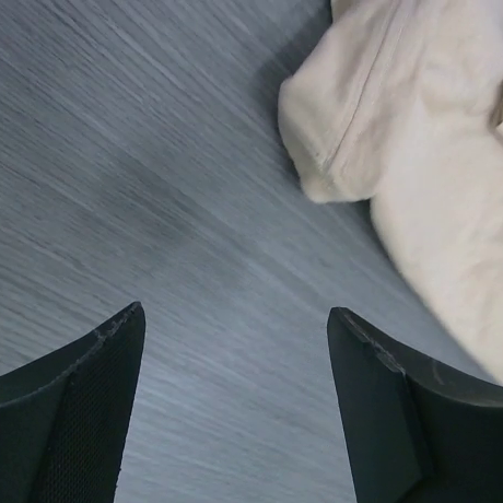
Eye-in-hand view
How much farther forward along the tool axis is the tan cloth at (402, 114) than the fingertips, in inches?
3.2 in.
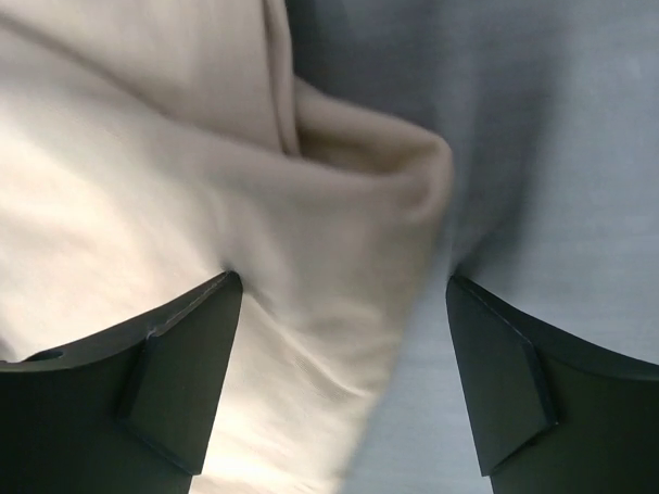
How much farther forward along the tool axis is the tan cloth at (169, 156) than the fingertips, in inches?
0.8 in.
